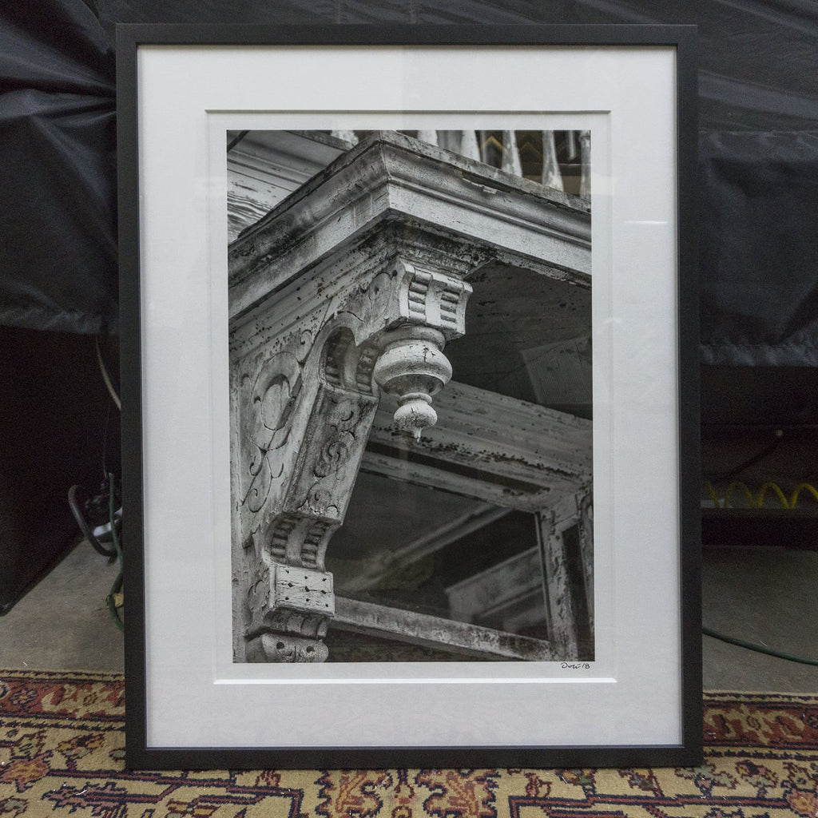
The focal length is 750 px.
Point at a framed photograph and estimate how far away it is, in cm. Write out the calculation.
Position in the image: (409, 398)
Edge pixels: (398, 31), (420, 764)
Size in pixels = √((420 - 398)² + (764 - 31)²) = 733 px
True size ≈ 76.2 cm
Distance from the camera = focal length × true size / size in pixels = 750 × 76.2 / 733 = 78.0 cm
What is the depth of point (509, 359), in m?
0.808
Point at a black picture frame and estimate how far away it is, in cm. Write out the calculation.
Position in the image: (145, 466)
Edge pixels: (392, 30), (409, 763)
Size in pixels = √((409 - 392)² + (763 - 30)²) = 733 px
True size ≈ 75.1 cm
Distance from the camera = focal length × true size / size in pixels = 750 × 75.1 / 733 = 76.8 cm
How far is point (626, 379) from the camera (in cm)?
78.1
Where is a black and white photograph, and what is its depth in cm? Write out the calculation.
Position in the image: (410, 395)
Edge pixels: (410, 133), (414, 661)
Size in pixels = √((414 - 410)² + (661 - 133)²) = 528 px
True size ≈ 56.3 cm
Distance from the camera = focal length × true size / size in pixels = 750 × 56.3 / 528 = 80.0 cm
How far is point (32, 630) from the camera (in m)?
1.030
